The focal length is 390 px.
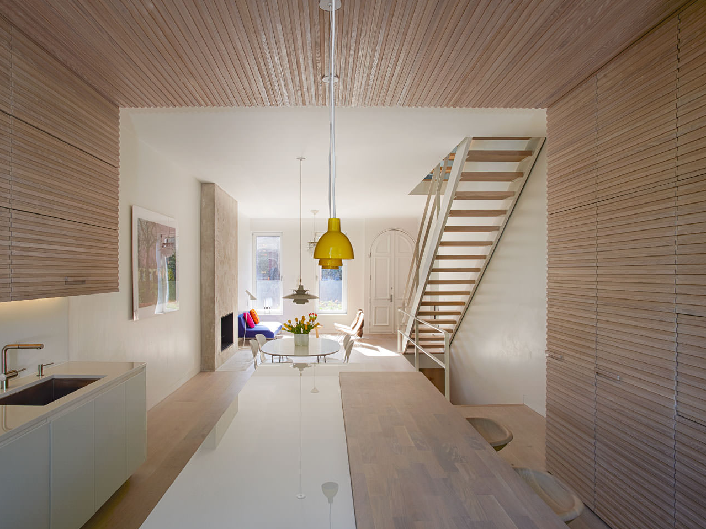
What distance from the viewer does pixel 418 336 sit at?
5.60 m

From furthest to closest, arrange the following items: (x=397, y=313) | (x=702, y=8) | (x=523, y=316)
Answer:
1. (x=397, y=313)
2. (x=523, y=316)
3. (x=702, y=8)

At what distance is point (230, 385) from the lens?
510cm

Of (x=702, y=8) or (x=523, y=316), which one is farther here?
(x=523, y=316)

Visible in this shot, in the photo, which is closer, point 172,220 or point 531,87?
point 531,87

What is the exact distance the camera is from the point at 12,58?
181 cm

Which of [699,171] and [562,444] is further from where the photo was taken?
[562,444]

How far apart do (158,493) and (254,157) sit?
3436mm

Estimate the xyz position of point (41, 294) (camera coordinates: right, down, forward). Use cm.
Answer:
(-166, 16, 200)

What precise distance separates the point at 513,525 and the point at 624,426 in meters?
1.50

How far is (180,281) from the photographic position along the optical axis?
4937mm

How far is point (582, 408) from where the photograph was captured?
8.01ft

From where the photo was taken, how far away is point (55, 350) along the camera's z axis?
103 inches

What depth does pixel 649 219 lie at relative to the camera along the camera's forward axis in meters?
2.00

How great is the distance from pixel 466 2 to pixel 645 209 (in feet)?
4.33

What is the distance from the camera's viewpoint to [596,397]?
2331 mm

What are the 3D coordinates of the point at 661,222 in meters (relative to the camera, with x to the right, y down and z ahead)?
(1.45, -0.20, 1.93)

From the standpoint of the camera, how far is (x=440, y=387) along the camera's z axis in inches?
249

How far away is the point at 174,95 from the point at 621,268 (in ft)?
9.65

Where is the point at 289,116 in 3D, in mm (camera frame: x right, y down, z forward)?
(-551, -1267, 3338)

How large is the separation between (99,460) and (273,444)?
1.48 m

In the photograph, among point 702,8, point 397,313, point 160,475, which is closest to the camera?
point 702,8

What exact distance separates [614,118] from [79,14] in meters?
2.75
